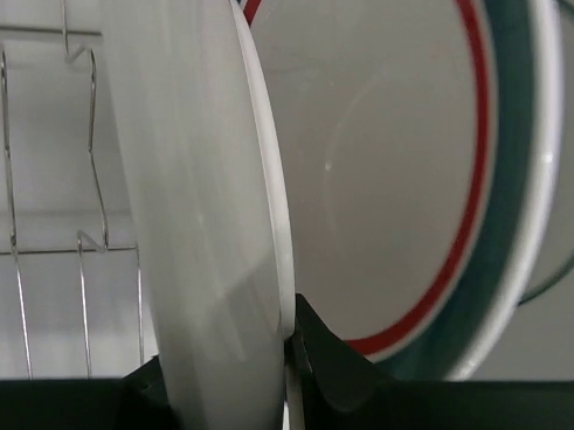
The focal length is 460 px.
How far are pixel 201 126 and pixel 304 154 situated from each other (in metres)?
0.13

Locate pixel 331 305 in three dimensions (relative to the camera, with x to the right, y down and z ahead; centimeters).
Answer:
(1.7, 3.4, 17.3)

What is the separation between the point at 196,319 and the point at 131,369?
0.795 feet

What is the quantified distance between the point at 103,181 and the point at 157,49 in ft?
0.71

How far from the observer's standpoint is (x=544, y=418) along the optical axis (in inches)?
1.26

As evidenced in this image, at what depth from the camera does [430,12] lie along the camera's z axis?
128mm

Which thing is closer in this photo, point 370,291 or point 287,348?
point 287,348

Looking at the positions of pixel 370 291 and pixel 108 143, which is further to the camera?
pixel 108 143

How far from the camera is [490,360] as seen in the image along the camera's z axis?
0.547 ft

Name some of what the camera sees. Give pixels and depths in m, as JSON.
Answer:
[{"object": "white plate", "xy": [202, 207], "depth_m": 0.066}]

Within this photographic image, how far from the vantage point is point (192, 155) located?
0.212 ft

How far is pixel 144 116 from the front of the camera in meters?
0.06

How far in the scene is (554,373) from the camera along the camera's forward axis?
0.14m

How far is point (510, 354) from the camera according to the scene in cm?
16.0

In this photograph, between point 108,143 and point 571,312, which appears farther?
point 108,143

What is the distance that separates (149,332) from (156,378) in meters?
0.22

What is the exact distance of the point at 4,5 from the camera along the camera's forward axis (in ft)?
0.76

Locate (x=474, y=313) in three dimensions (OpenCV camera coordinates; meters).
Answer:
(0.042, 0.022, 0.103)
